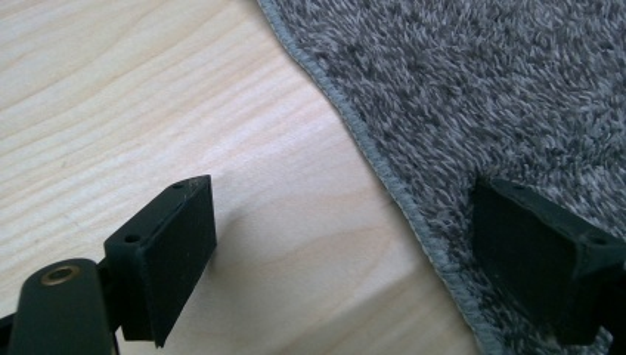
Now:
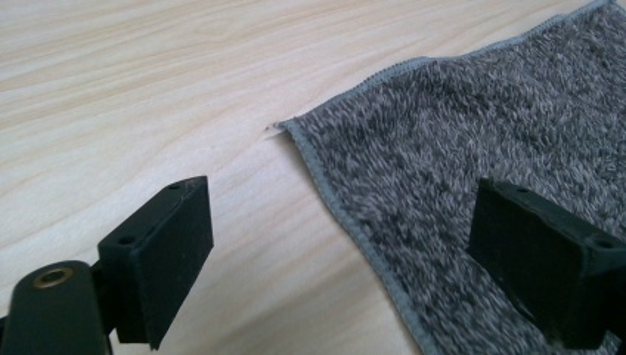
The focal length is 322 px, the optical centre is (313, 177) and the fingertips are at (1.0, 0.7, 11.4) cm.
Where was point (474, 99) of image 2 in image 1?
out of view
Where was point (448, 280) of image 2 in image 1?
[411, 105]
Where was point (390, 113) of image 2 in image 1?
out of view
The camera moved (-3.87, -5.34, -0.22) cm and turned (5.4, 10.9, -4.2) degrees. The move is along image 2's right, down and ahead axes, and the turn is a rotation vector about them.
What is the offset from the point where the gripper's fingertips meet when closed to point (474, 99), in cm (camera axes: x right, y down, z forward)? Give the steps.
Same point in image 1: out of view, so can't triangulate
Estimated depth ≈ 15.9 cm
Right of the camera = (x - centre x) * depth / focal length = (474 - 313) * 15.9 / 322 = 8.0 cm
Down from the camera = (y - centre y) * depth / focal length = (99 - 177) * 15.9 / 322 = -3.9 cm
From the fingertips = (right, down, depth) - fingertips = (8.0, -3.9, 15.9) - (1.0, 0.7, 11.4) = (7.0, -4.6, 4.5) cm
Between the fingers? no
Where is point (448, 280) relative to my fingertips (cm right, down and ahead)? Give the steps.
Same point in image 1: (411, 105)
Lens distortion: small
Corrected for the turn = (411, 105) rotated by (-5.4, -10.9, 4.2) degrees = (350, 143)
Parallax in y = 143 - 280 = -137 px
Pixels from centre = 143 - 177 = -34 px
Depth = (focal length * move down - pixels from centre * move ahead) / parallax = (322 * (-5.34) - (-34) * (-0.22)) / (-137) = (-1719.48 - 7.48) / (-137) = -1726.96 / (-137) = 12.6 cm
Right of the camera = (x - centre x) * depth / focal length = (448 - 313) * 12.6 / 322 = 5.3 cm
Down from the camera = (y - centre y) * depth / focal length = (280 - 177) * 12.6 / 322 = 4.0 cm
From the fingertips = (right, down, depth) - fingertips = (5.3, 4.0, 12.6) - (1.0, 0.7, 11.4) = (4.3, 3.3, 1.2) cm
Between the fingers? no
